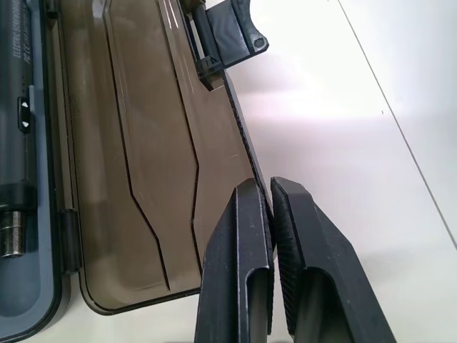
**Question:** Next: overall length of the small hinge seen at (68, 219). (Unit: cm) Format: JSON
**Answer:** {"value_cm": 3.1}

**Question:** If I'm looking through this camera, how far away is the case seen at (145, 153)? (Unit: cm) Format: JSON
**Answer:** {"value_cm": 14.3}

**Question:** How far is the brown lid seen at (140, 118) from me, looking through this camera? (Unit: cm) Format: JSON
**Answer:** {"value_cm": 14.7}

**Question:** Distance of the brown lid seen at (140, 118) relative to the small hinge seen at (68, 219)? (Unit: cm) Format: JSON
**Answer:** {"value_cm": 6.2}

